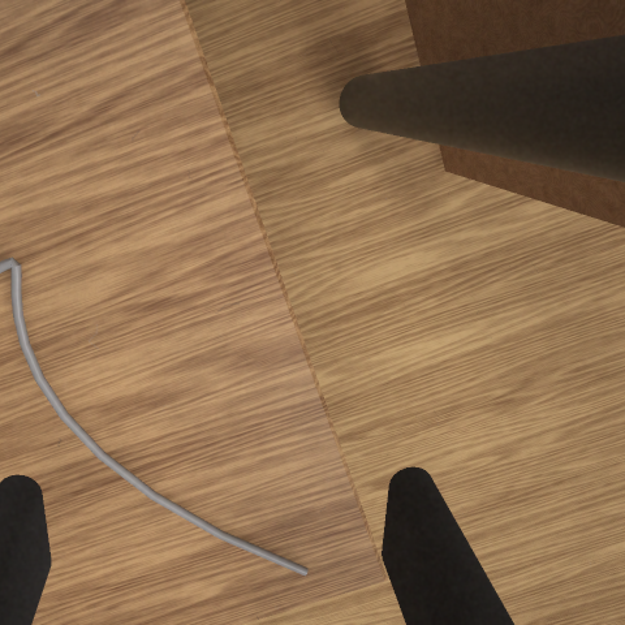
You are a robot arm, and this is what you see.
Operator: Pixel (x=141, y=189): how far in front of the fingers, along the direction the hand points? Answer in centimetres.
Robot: 15.5
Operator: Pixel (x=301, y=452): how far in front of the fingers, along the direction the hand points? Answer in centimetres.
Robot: 15.3
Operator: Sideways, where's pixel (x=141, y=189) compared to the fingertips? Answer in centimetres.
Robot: left: 2.9
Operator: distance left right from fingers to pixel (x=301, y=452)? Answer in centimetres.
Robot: right: 4.1
